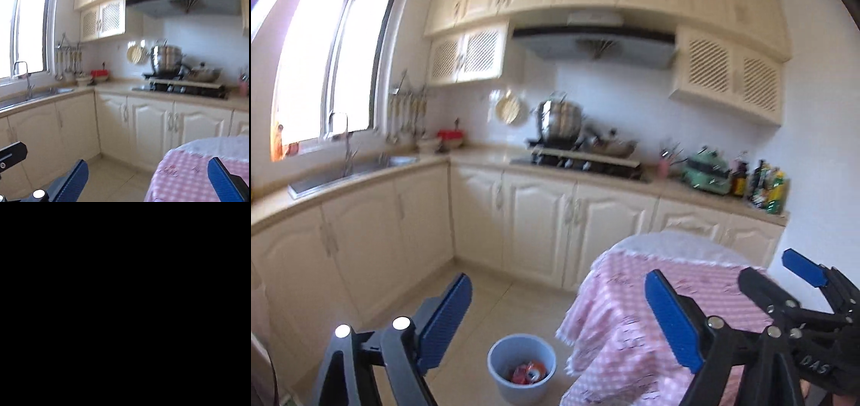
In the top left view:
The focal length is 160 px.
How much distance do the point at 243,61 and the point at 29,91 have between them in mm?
2039

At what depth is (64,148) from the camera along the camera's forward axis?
135.1cm

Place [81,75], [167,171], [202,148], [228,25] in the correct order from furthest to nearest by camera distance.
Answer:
1. [81,75]
2. [228,25]
3. [202,148]
4. [167,171]

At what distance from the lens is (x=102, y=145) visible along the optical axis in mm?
1688

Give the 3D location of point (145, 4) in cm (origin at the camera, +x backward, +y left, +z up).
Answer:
(-120.9, -15.1, 82.9)

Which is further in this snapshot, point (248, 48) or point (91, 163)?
point (91, 163)

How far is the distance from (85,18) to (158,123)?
5.356ft

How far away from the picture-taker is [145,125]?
4.176 ft

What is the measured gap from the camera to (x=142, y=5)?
1233 millimetres

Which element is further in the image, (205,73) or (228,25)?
(228,25)

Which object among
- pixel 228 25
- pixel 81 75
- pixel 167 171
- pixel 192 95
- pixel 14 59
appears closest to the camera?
pixel 167 171

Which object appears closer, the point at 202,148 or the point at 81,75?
the point at 202,148

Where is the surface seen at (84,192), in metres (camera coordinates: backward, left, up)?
(-1.215, 0.375, -0.768)

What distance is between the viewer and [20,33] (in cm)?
149.1

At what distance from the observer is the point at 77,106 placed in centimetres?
143.8

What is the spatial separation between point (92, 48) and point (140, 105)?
52.34 inches

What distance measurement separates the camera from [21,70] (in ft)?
4.878

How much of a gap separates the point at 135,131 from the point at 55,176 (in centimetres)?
84.5

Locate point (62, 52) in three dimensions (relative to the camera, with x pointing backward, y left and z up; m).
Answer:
(-1.845, 0.766, 0.599)

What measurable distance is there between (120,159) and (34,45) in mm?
1642

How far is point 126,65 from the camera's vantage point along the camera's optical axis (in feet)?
6.540

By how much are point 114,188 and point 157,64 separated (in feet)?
3.736

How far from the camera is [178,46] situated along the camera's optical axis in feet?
4.997
